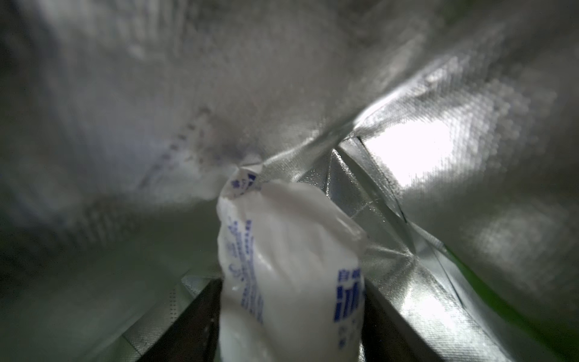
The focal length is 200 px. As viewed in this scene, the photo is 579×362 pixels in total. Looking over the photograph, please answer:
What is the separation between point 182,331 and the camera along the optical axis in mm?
73

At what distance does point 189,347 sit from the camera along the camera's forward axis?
0.073 meters

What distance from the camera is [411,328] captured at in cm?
7.5

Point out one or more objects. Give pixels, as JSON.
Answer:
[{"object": "white ice pack", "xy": [288, 266]}]
